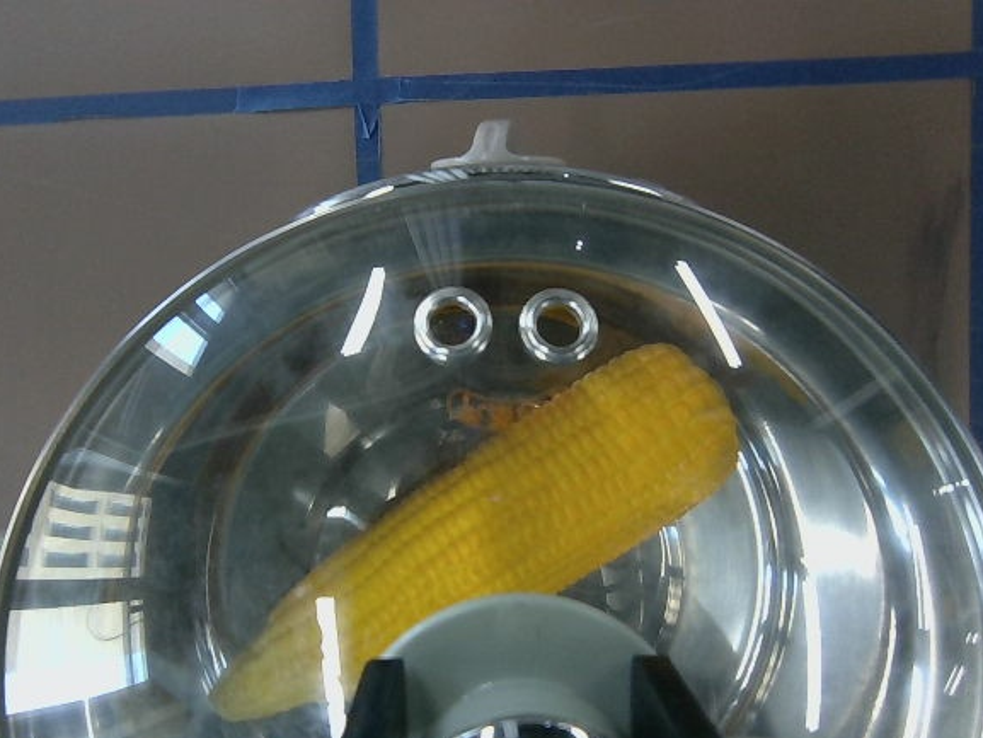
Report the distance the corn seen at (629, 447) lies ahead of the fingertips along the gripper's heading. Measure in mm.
The corn seen at (629, 447) is 65 mm ahead.
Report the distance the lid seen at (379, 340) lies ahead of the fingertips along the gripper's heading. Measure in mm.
The lid seen at (379, 340) is 82 mm ahead.
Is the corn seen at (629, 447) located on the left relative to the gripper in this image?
Nope
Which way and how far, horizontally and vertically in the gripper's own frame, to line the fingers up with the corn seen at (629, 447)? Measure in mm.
It's 36 mm right and 42 mm up in the gripper's frame.
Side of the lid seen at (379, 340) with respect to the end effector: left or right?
Left, no doubt.
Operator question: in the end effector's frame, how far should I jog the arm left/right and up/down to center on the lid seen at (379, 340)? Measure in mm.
The sideways and vertical offset from the gripper's axis to the lid seen at (379, 340) is 36 mm left and 72 mm up.
